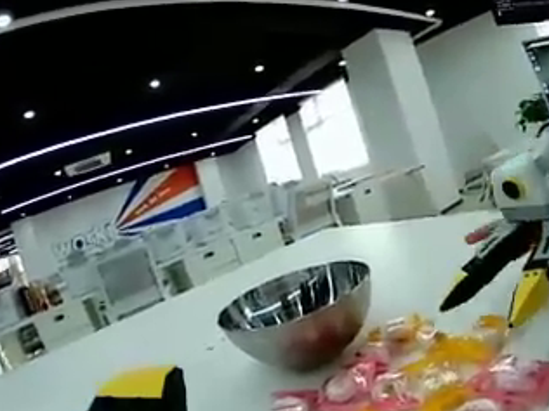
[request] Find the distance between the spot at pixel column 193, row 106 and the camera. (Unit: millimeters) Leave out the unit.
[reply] 5499
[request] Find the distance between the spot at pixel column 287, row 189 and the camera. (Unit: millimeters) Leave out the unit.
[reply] 2982
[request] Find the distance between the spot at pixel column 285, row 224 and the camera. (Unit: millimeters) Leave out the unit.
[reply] 2989
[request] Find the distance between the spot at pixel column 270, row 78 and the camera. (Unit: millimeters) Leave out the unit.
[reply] 5636
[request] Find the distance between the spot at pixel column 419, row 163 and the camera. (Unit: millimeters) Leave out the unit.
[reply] 4096
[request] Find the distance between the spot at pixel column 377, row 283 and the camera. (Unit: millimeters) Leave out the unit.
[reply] 626
